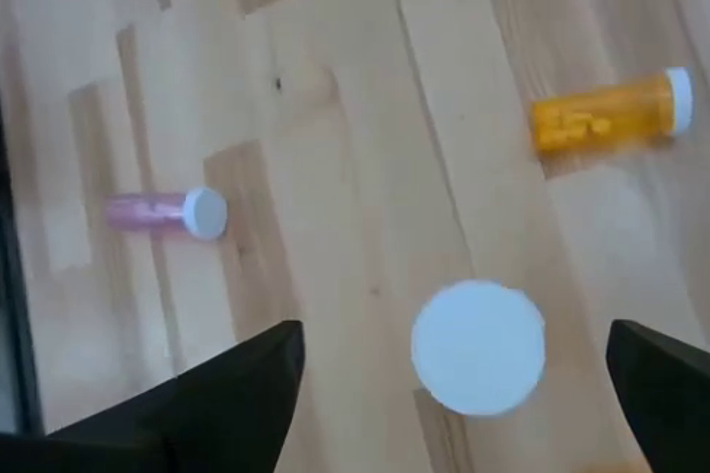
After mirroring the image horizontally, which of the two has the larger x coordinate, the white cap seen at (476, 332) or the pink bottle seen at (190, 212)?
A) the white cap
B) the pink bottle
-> B) the pink bottle
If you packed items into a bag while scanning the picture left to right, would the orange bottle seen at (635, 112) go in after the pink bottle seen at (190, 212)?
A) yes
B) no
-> A) yes
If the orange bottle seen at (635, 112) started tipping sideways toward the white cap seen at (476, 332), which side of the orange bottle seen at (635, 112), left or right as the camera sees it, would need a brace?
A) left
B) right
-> A) left
